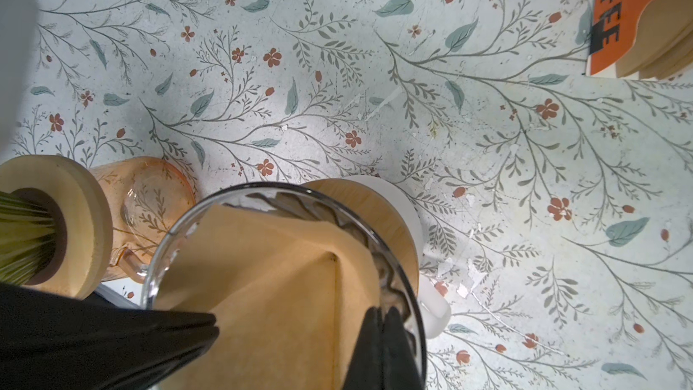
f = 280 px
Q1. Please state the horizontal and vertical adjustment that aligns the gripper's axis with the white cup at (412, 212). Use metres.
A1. Move the gripper 0.026 m to the right and 0.059 m down.

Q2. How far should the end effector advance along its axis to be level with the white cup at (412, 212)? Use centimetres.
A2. Around 13.7 cm to go.

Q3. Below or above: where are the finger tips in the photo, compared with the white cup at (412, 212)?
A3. In the photo, the finger tips are below the white cup at (412, 212).

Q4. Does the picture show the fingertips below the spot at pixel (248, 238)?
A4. Yes.

